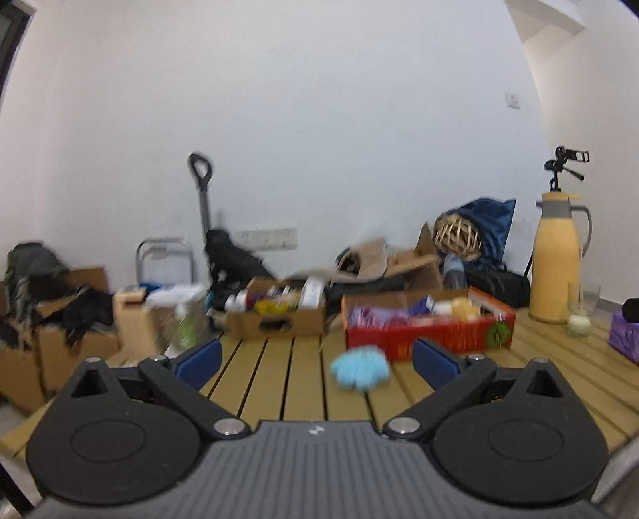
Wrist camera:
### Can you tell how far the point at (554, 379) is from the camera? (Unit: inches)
About 2.6 inches

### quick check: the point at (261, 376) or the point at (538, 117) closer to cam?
The point at (261, 376)

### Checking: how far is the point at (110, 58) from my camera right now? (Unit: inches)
About 41.1 inches

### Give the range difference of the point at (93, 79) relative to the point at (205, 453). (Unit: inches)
About 39.4 inches

